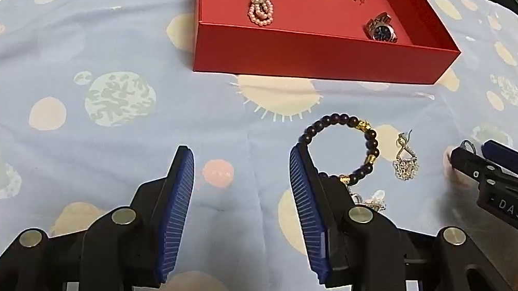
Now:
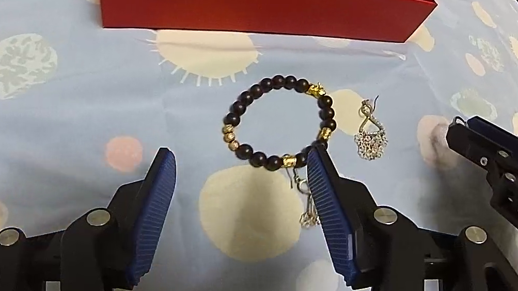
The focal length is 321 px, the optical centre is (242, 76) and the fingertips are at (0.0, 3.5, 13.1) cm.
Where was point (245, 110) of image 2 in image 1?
[311, 140]
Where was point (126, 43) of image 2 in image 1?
[215, 85]
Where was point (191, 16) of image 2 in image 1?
[264, 64]
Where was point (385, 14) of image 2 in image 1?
[417, 62]
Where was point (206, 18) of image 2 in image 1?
[278, 67]
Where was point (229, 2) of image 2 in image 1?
[298, 55]
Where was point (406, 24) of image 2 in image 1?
[435, 69]
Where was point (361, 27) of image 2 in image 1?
[399, 73]
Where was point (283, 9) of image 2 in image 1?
[339, 61]
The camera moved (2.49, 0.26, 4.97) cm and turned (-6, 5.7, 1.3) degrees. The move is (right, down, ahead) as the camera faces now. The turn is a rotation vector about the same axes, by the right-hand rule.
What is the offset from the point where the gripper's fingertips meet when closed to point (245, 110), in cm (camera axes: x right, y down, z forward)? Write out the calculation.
Same point in image 1: (311, 140)
Lens distortion: too large to triangulate
Estimated depth ≈ 17.7 cm
Right of the camera = (x − centre x) × depth / focal length = (245 − 242) × 17.7 / 321 = 0.2 cm
Down from the camera = (y − centre y) × depth / focal length = (110 − 76) × 17.7 / 321 = 1.9 cm
Offset = (right, down, depth) − fingertips = (0.2, 1.9, 17.7) − (0.0, 3.5, 13.1) = (0.2, -1.6, 4.6) cm
If I closed now, would that point be between the fingertips? no
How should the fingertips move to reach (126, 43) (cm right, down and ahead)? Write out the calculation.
Same point in image 1: (215, 85)
Lens distortion: too large to triangulate
Estimated depth ≈ 18.0 cm
Right of the camera ≈ -6.9 cm
Down from the camera ≈ -2.0 cm
Offset = (right, down, depth) − fingertips = (-6.9, -2.0, 18.0) − (0.0, 3.5, 13.1) = (-6.9, -5.5, 4.9) cm
If I closed now, would that point be between the fingertips? no
